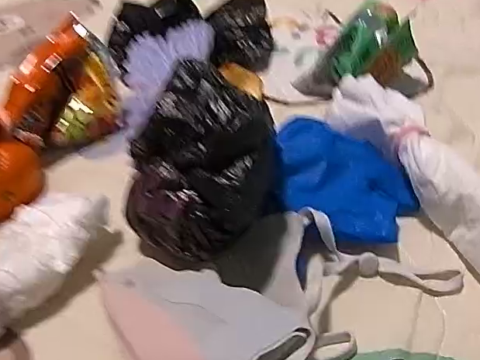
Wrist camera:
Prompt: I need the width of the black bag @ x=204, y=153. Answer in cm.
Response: 5.9

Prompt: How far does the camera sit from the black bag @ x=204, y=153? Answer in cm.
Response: 18.0

